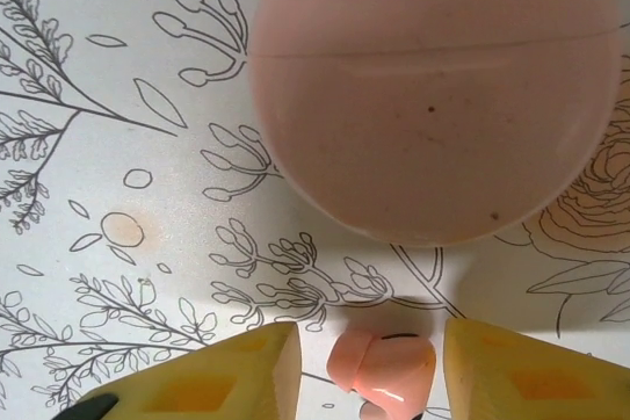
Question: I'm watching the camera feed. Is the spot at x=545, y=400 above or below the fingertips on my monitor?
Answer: In the image, the spot at x=545, y=400 is below the fingertips.

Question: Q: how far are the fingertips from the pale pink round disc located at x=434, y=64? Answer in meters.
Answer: Distance from the claw tips to the pale pink round disc located at x=434, y=64 is estimated at 0.062 m.

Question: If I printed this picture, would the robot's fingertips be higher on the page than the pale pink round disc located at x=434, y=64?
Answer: No.

